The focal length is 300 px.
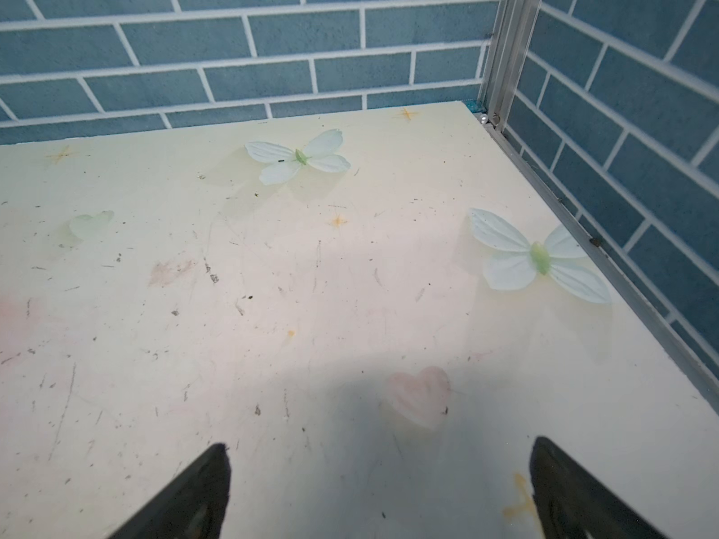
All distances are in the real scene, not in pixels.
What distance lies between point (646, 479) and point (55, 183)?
497mm

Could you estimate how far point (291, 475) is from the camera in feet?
0.48

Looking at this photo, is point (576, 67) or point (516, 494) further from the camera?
point (576, 67)

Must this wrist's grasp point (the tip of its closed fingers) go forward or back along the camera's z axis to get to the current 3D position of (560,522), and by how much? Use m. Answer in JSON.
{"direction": "back", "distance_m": 0.019}

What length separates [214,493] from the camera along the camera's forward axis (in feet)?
0.28

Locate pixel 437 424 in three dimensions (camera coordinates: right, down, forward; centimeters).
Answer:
(4.2, 7.7, 15.7)

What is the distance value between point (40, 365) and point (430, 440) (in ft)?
0.76

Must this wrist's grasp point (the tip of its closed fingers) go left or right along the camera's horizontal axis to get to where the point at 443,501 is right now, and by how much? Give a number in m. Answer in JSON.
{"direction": "right", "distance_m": 0.036}

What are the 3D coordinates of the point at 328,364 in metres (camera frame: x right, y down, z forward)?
(-0.018, 0.053, 0.181)

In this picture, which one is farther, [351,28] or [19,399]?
[351,28]

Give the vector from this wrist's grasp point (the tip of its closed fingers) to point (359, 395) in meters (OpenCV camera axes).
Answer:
(-0.003, 0.013, 0.076)

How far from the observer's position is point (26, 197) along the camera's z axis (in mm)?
297

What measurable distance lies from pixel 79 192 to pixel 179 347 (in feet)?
0.71

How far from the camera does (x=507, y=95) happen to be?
0.39 meters

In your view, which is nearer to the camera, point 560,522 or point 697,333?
point 560,522

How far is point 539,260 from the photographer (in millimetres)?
225

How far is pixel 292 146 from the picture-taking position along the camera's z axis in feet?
1.12

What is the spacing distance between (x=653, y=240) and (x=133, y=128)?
560 millimetres

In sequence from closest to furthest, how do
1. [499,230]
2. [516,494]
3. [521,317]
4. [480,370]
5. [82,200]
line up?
[516,494], [480,370], [521,317], [499,230], [82,200]

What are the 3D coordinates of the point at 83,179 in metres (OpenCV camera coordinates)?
(-0.270, -0.082, 0.313)

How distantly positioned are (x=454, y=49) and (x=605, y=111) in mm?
193

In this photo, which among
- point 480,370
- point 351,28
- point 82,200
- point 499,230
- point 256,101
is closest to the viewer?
point 480,370

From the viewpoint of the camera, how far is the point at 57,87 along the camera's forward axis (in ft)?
1.16

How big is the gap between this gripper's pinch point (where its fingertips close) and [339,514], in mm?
67

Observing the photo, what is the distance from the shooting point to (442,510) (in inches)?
5.26

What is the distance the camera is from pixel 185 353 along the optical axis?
0.19 m

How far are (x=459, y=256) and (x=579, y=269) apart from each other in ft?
0.28
